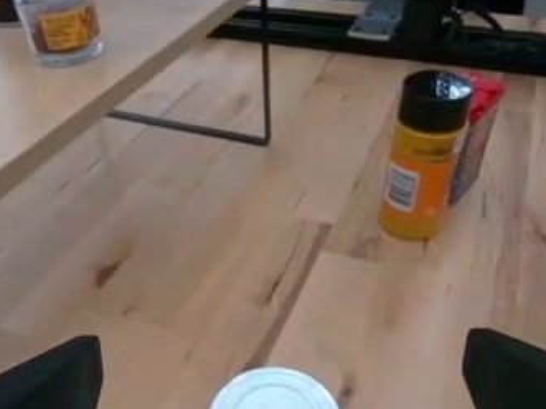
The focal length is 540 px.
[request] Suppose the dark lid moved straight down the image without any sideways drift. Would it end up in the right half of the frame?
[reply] yes
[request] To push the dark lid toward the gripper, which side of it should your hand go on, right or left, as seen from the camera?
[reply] right
